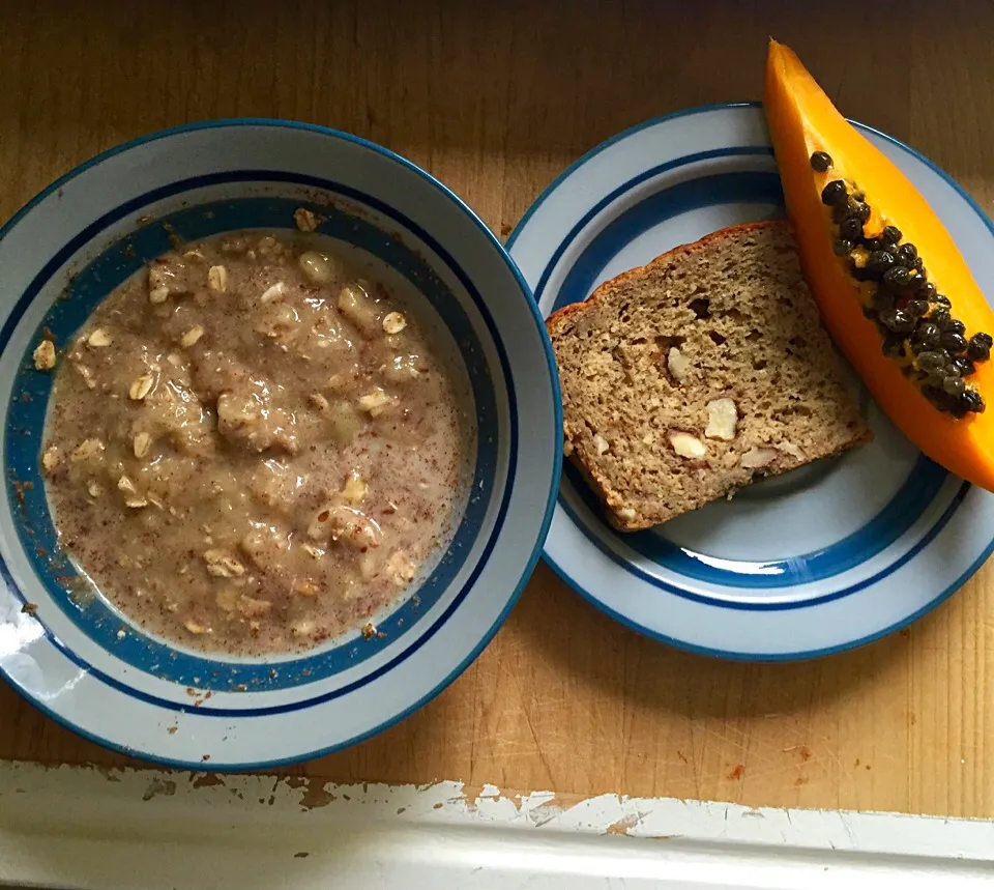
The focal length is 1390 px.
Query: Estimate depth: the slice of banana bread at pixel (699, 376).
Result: about 0.448 m
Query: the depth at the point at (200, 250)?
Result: about 0.413 m
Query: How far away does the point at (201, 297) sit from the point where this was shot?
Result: about 0.410 m
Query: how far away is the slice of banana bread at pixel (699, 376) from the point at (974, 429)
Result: about 0.086 m
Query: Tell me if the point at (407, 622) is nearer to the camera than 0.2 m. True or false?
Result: false
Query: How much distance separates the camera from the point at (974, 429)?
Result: about 0.423 m
